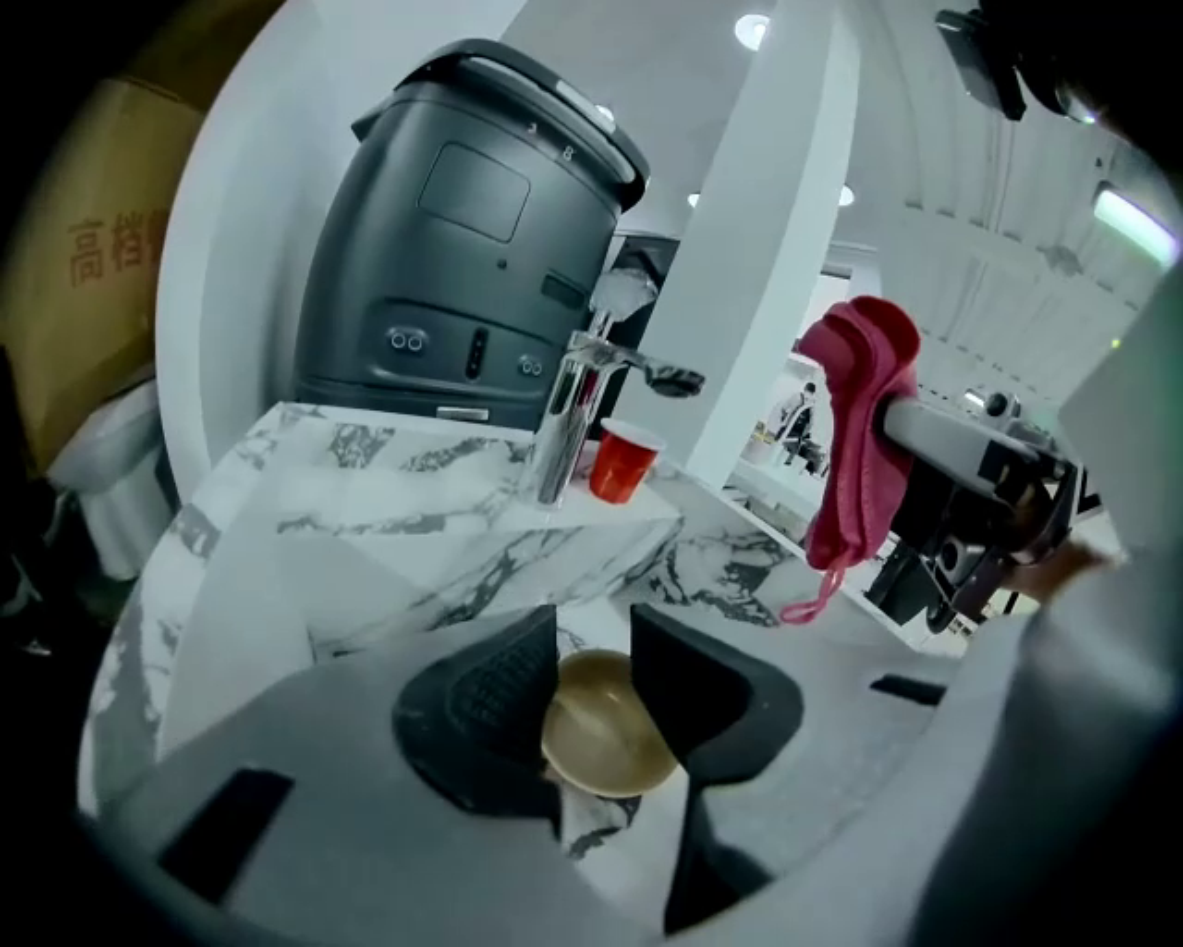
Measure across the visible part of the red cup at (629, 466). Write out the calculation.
Real size ≈ 5.7 cm
Endpoints: (595, 455), (648, 473)
Size in pixels = √((648 − 595)² + (473 − 455)²) = 56 px
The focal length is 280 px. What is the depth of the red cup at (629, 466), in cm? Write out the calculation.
Depth = focal length × real size / size in pixels = 280 × 5.7 / 56 = 28.5 cm
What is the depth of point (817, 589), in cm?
22.8
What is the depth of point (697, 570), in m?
0.34
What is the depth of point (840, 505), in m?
0.12
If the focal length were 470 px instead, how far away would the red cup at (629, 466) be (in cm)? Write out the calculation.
Depth = focal length × real size / size in pixels = 470 × 5.7 / 56 = 47.8 cm
